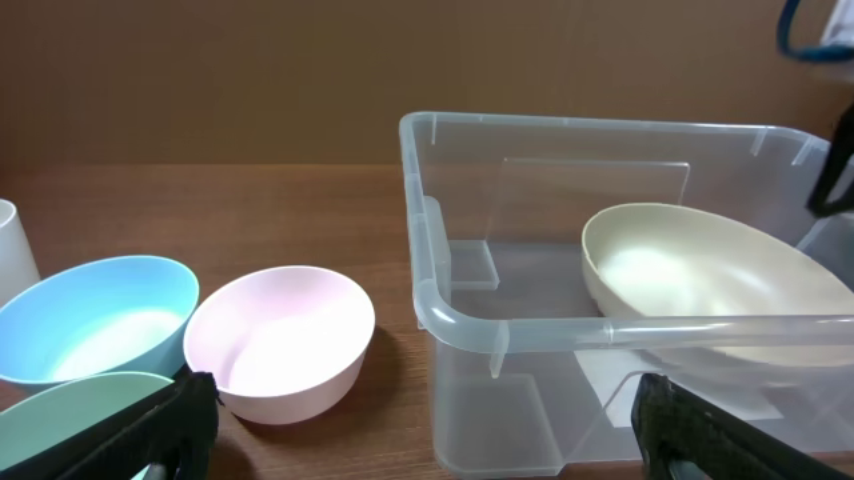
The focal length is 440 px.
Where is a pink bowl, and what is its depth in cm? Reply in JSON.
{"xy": [280, 328], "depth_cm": 33.0}
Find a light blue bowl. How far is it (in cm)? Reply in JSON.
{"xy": [96, 320], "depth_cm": 32.7}
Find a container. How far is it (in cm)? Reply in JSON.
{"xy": [511, 178], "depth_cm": 41.0}
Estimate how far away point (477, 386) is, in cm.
19.3
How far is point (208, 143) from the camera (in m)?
0.571
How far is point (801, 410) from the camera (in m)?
0.236
